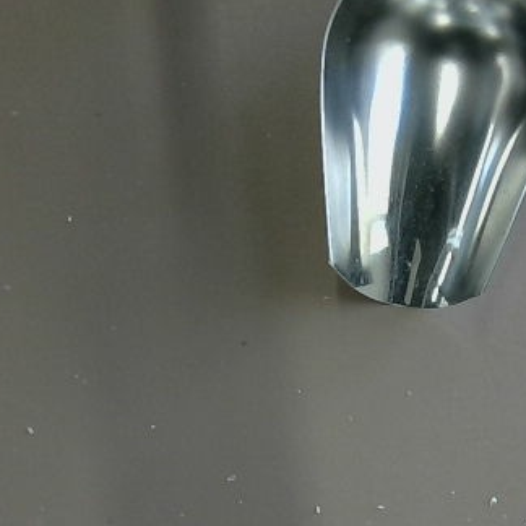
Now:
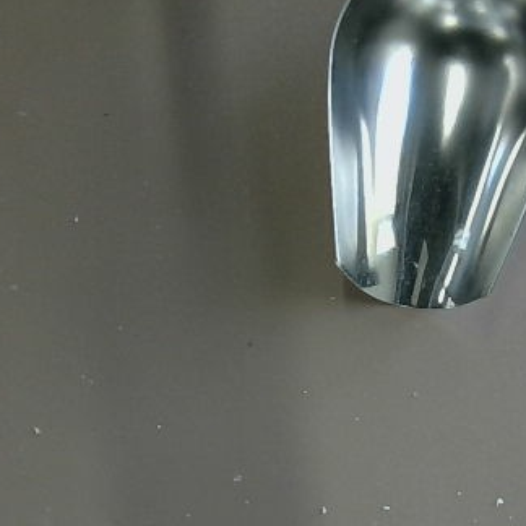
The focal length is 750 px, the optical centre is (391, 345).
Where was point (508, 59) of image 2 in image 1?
[501, 58]
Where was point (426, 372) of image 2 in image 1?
[419, 371]
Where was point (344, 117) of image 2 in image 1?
[337, 116]
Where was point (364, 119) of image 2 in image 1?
[357, 118]
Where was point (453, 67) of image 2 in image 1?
[446, 66]
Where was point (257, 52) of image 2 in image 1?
[250, 52]
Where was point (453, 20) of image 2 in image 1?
[446, 19]
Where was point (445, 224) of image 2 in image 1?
[439, 223]
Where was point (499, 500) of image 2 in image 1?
[493, 499]
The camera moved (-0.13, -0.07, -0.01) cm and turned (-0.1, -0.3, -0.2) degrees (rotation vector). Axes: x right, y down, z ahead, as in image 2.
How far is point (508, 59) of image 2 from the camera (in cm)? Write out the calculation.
In image 1: (501, 58)
Lens distortion: small
With the camera's turn undone = (501, 58) rotated by (0.1, 0.3, 0.2) degrees = (506, 57)
Disparity in x = 506 - 508 = -2 px, too small to triangulate
Depth by eye ~ 30.4 cm
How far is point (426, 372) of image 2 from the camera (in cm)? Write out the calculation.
In image 1: (419, 371)
Lens distortion: small
With the camera's turn undone = (419, 371) rotated by (0.1, 0.3, 0.2) degrees = (423, 370)
Disparity in x = 423 - 426 = -3 px, too small to triangulate
Depth by eye ~ 34.0 cm
